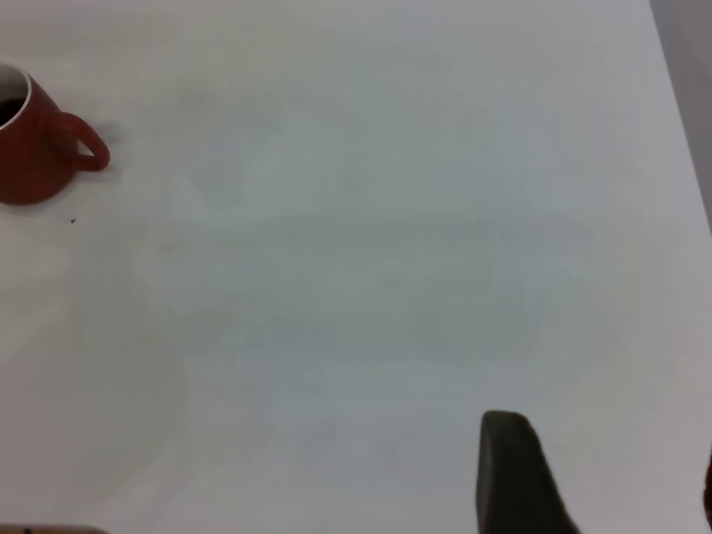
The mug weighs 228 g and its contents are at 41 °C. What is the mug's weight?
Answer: 228 g
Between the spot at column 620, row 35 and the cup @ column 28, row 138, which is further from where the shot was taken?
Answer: The spot at column 620, row 35
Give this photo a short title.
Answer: Red mug on a pale table
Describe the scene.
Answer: A mostly bare, pale tabletop is seen from above, with a red mug holding something dark at the upper left edge. A dark gripper finger reaches in from the bottom, and a bit of another dark shape shows at the right edge.
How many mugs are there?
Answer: One
